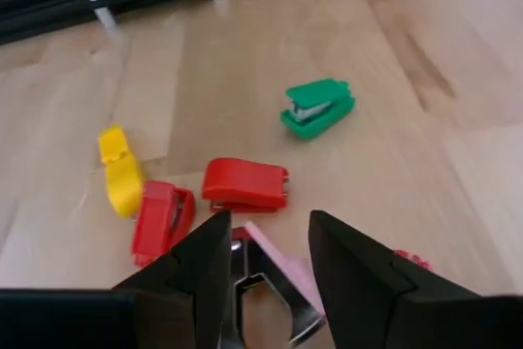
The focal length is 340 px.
(1) depth of the green stapler seen at (319, 107)
Solution: It's about 17.0 cm away.
(2) Sanity check: how long is the red stapler seen at (246, 184) really?
Solution: 3.7 cm.
(3) Please determine how far apart the green stapler seen at (319, 107) and the pink staple remover seen at (272, 258) are.
Solution: I get 8.0 cm.
